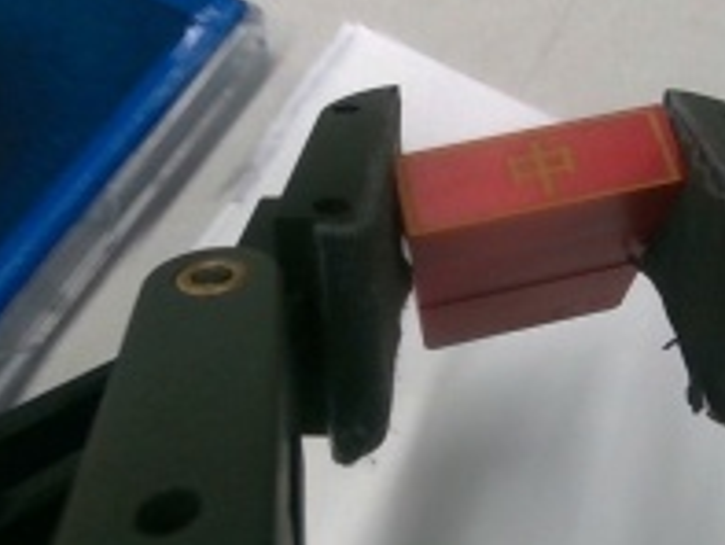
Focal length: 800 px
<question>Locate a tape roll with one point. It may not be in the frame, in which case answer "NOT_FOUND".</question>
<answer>NOT_FOUND</answer>
<question>how far is it the point at (218, 71) to the point at (53, 27)
(Unit: millimeters) Number only.</question>
<answer>34</answer>
<question>At which pixel can you see the small red rectangular block, and how far away, in millimeters? It may not be in the frame, in which case answer "NOT_FOUND".</question>
<answer>(535, 219), 80 mm</answer>
